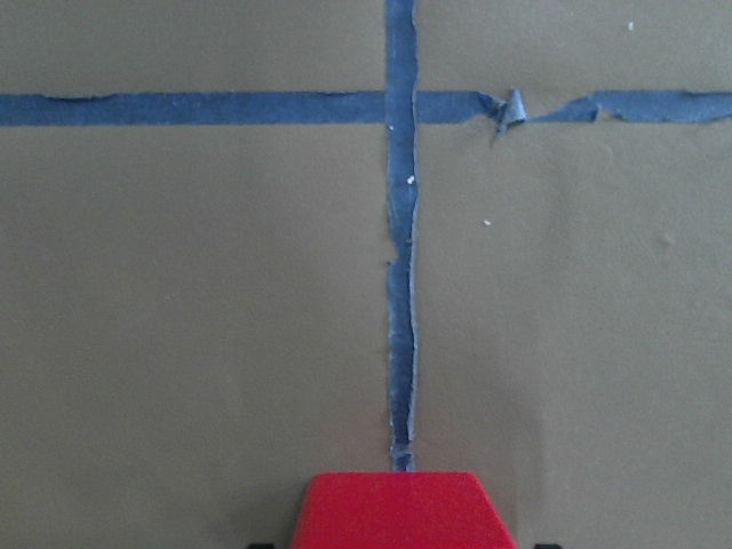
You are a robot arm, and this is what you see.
camera depth of the spot at (235, 262): 165 millimetres
the spot at (638, 348) distance to camera: 165 millimetres
depth reading for the spot at (641, 127): 167 millimetres
the spot at (348, 25) distance to camera: 167 millimetres
the spot at (160, 416) camera range: 164 millimetres
the spot at (160, 416) ↔ the spot at (235, 262) distance: 53 millimetres
the spot at (199, 199) z distance from camera: 166 millimetres
